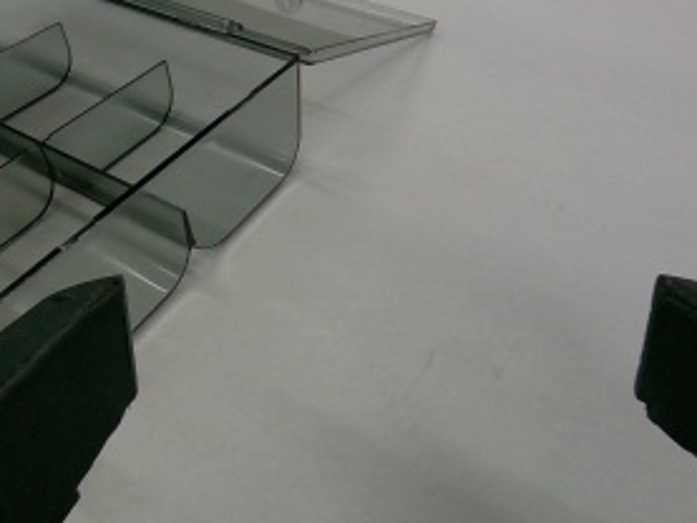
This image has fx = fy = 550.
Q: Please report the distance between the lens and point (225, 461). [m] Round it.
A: 0.13 m
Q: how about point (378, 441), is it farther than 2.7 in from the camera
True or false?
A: true
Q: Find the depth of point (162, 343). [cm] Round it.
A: 15 cm
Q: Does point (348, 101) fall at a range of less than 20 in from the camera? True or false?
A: true
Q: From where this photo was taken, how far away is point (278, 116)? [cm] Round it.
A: 18 cm
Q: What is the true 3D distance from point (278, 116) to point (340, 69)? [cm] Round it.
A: 9 cm
